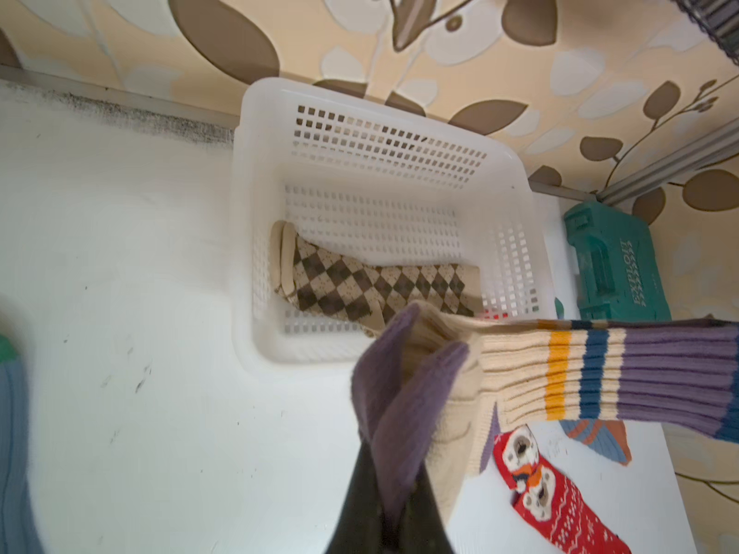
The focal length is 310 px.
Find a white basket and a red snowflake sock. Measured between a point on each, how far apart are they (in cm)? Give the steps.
White basket: at (393, 187), depth: about 43.5 cm
Red snowflake sock: at (550, 504), depth: about 41.0 cm
Gap in the image plane: about 45.1 cm
Depth gap = 43.5 - 41.0 = 2.5 cm
Total distance = sqrt(gap in the image plane^2 + depth gap^2) = sqrt(45.1^2 + 2.5^2) = 45.2 cm
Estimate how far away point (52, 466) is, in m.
0.240
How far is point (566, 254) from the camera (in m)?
0.576
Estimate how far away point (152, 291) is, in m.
0.297
